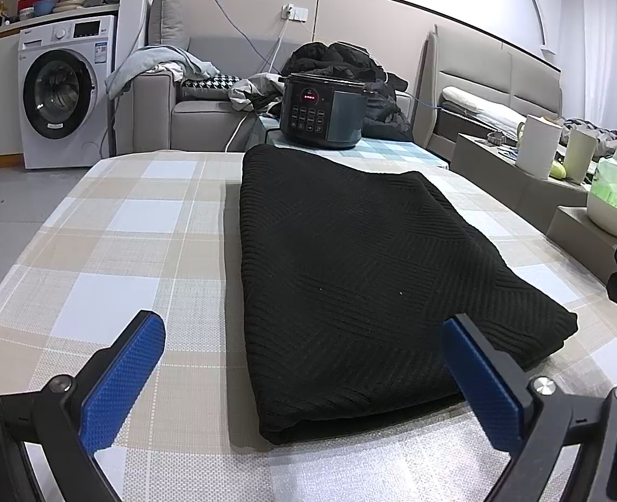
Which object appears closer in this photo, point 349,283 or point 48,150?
point 349,283

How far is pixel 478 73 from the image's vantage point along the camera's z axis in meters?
2.61

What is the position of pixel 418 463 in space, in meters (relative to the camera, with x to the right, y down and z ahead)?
(0.070, 0.137, 0.172)

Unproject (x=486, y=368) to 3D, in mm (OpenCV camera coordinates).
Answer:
(49, 33, 78)

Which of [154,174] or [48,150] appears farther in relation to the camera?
[48,150]

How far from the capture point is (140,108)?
4.862 feet

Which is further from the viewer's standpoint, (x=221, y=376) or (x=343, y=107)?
(x=343, y=107)

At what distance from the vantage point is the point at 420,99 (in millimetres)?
2707

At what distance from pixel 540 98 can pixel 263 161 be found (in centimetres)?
409.9

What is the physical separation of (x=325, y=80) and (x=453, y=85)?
2266 millimetres

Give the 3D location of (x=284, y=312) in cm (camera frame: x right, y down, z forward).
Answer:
(-1.8, 4.5, 24.3)

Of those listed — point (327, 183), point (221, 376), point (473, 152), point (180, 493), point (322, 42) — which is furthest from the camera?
point (322, 42)

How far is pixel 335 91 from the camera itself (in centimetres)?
101.1

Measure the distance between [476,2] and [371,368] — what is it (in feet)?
11.85

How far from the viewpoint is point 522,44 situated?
264.0cm

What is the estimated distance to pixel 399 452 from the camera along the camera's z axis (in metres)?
0.18

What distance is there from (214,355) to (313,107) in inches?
39.47

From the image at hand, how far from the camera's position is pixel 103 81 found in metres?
1.54

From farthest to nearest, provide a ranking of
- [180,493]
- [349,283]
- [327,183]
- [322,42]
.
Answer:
[322,42] > [327,183] > [349,283] > [180,493]

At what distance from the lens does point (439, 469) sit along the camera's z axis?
16.8cm

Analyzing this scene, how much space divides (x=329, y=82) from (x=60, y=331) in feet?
3.44

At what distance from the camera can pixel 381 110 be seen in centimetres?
146.8

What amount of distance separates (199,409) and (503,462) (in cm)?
21.2
